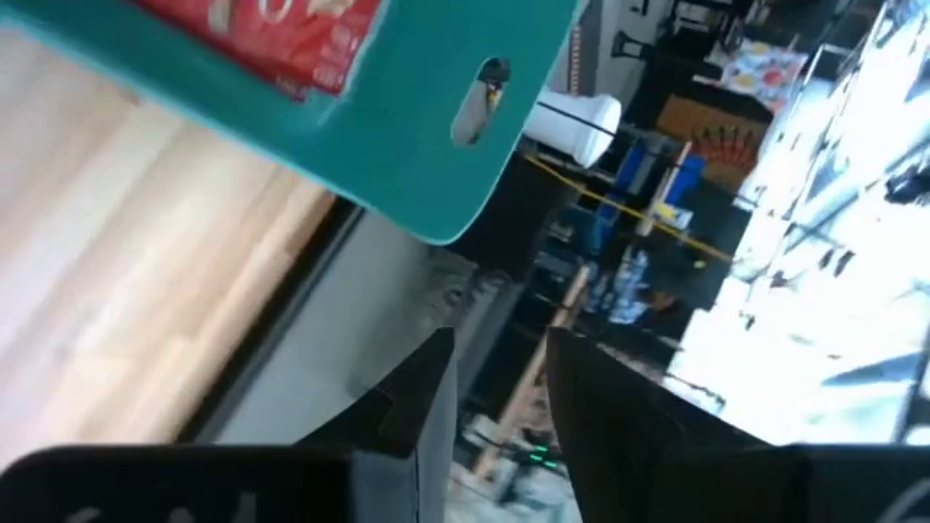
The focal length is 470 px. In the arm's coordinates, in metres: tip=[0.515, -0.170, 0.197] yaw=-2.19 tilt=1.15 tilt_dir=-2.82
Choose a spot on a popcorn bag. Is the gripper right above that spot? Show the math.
Popcorn bag: at (295, 38)
Going straight down, the gripper lands at: (14, 103)
Error right in the image: about 0.108 m
Error up in the image: about -0.017 m (measured parallel to the ground, though from here the point appears above the landing spot)
Image right, in the arm's axes = (cos(yaw), sin(yaw)) = (cos(-2.19), sin(-2.19)) = (-0.580, -0.814)
Image up, in the arm's axes = (-sin(yaw), cos(yaw)) = (0.814, -0.580)
Move = error right * image right + error up * image up = 0.108 * (-0.580, -0.814) + (-0.017) * (0.814, -0.580) = (-0.076, -0.078) m
Goal = tip + move = (0.515, -0.170) + (-0.076, -0.078) = (0.439, -0.248) m
Length of the move = sqrt((-0.076)^2 + (-0.078)^2) = 0.109 m
Lined up (within 0.02 m)? 0.109 >= 0.02, so no
